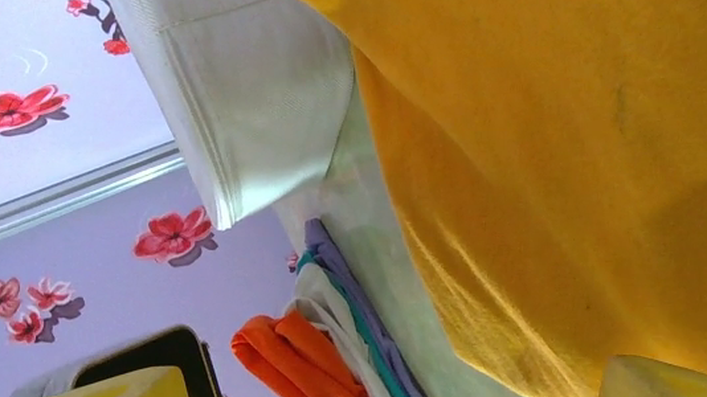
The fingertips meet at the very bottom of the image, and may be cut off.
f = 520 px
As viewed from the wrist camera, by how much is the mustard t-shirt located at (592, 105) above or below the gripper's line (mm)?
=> up: 40 millimeters
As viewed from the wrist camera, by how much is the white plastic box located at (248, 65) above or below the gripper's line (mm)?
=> up: 22 millimeters
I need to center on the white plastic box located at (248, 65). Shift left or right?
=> left
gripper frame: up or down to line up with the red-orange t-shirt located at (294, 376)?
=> down
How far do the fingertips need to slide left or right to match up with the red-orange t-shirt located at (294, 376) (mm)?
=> left: 75 millimeters
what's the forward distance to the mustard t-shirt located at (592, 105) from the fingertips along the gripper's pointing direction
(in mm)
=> 42 millimeters
